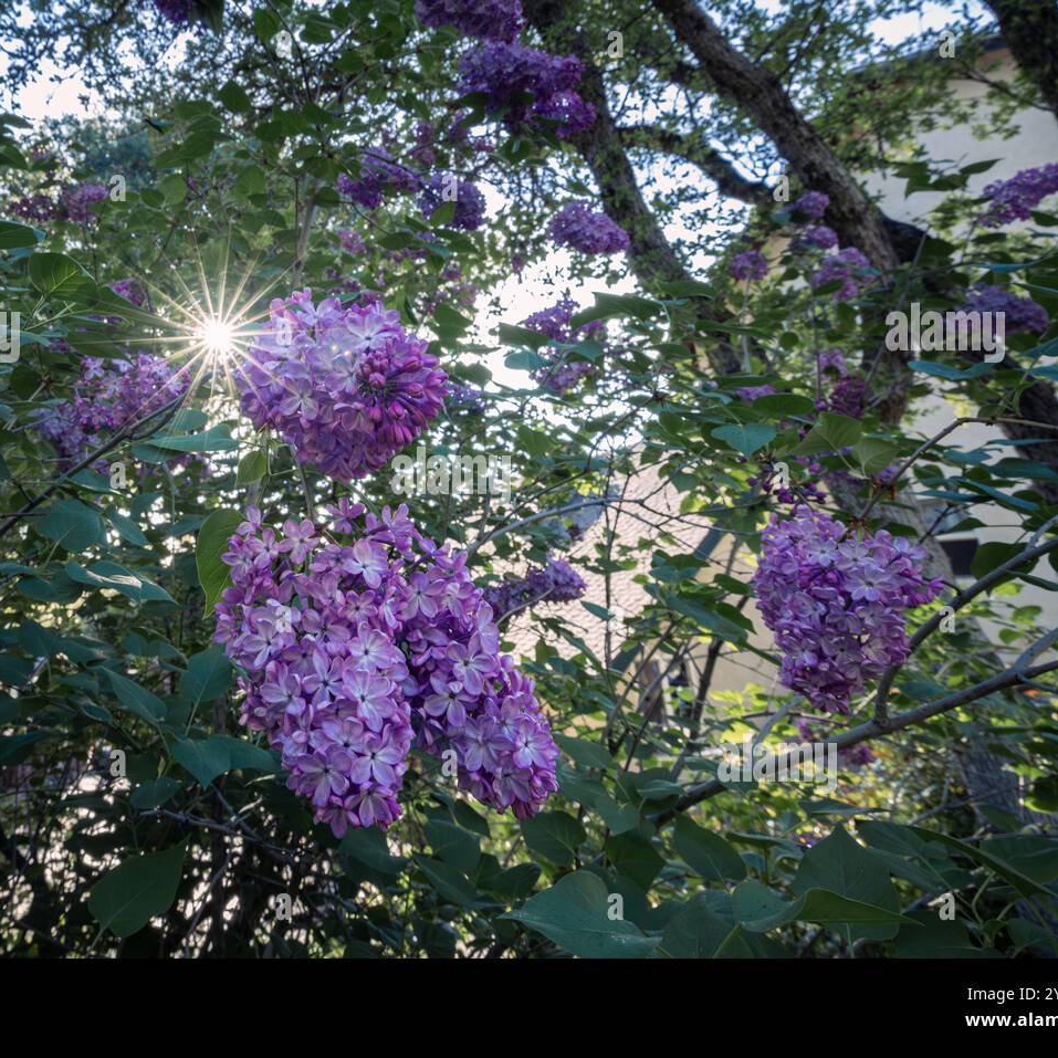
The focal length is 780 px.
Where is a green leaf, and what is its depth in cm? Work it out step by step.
Position in the image: (582, 920)
Endpoints: (531, 899), (653, 947)
Apparent size = √((653 - 531)² + (947 - 899)²) = 131 px
True size ≈ 6.5 cm
Distance = focal length · true size / apparent size = 780 · 6.5 / 131 = 38.7 cm
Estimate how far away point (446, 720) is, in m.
0.451
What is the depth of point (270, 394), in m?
0.484
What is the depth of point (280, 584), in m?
0.481
